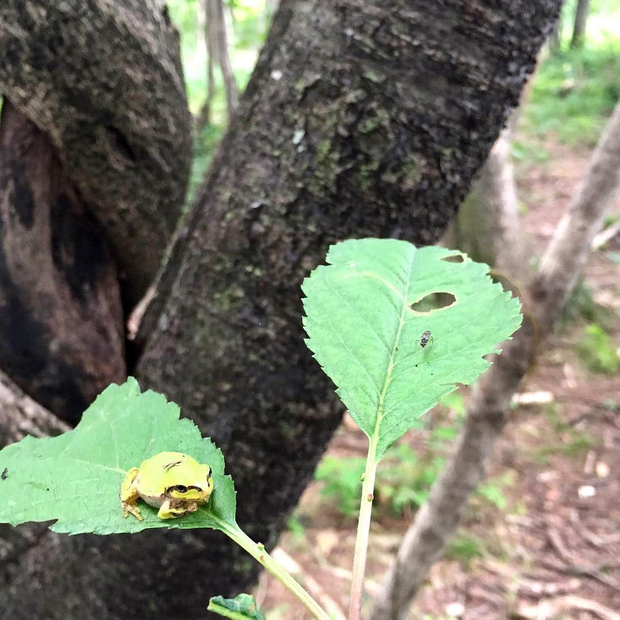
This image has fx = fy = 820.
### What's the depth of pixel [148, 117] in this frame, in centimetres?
41.9 centimetres

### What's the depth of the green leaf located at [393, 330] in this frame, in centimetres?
28.2 centimetres

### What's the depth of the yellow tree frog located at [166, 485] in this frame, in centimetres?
25.5 centimetres

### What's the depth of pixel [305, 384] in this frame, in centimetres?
37.4 centimetres

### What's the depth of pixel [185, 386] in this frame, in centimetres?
38.6 centimetres

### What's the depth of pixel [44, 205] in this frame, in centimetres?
42.2 centimetres

